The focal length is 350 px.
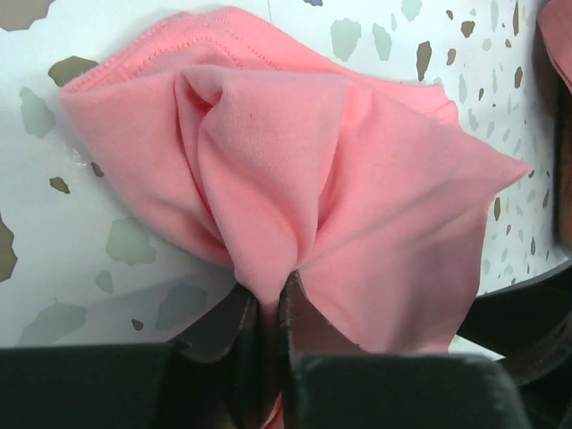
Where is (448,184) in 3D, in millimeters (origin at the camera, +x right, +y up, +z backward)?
(87, 18, -193)

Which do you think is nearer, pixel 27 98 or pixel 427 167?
pixel 27 98

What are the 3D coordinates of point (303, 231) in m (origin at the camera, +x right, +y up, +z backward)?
(0.004, -0.005, -0.130)

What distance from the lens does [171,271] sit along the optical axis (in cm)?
13.2

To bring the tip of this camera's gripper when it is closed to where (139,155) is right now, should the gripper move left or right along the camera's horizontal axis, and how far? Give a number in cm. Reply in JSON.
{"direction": "left", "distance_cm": 4.1}

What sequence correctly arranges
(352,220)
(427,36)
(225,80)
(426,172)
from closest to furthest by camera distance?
(225,80)
(352,220)
(426,172)
(427,36)

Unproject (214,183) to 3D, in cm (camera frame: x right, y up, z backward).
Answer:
(-2.6, 1.1, -11.7)

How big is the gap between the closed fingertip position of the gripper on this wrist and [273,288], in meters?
0.035

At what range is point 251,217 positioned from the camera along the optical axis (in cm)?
12.0

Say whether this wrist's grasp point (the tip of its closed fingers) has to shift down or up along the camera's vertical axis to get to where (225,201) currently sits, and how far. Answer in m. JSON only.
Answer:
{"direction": "up", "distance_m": 0.030}

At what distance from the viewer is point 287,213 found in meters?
0.125

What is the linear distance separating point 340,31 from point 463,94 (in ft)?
0.401

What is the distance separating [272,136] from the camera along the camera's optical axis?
0.116 meters

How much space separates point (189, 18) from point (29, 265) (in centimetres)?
9.6

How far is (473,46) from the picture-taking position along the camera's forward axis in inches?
9.62

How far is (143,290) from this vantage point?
4.99 inches

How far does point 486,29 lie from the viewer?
0.253m

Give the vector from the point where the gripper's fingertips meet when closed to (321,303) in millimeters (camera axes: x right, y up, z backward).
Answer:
(22, -15, -12)

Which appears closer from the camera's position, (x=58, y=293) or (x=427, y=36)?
(x=58, y=293)

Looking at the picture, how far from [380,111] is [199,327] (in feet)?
0.427

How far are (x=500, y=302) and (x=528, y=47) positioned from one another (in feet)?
0.756

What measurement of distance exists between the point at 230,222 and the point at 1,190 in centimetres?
6.6

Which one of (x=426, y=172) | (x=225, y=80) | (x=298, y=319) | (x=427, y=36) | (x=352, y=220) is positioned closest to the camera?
(x=298, y=319)

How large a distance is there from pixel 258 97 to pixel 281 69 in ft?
0.126

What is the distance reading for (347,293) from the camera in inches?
6.71

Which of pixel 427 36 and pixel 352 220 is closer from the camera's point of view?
pixel 352 220

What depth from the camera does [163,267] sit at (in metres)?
0.130
